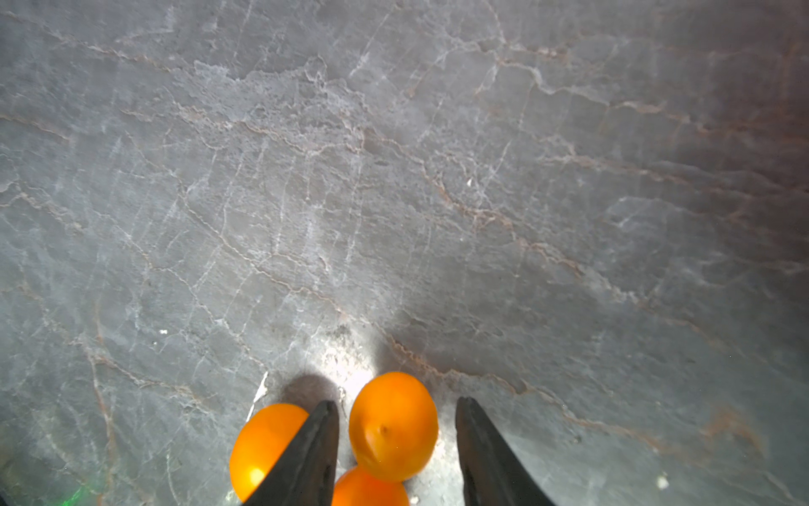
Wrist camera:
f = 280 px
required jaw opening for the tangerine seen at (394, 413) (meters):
0.031
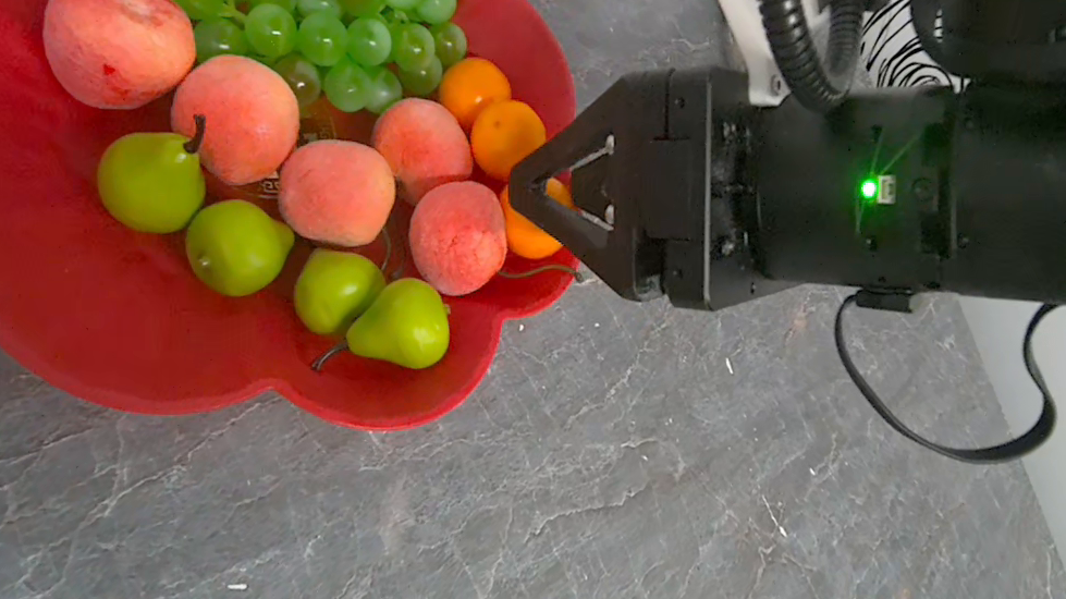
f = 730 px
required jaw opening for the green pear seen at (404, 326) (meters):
0.030
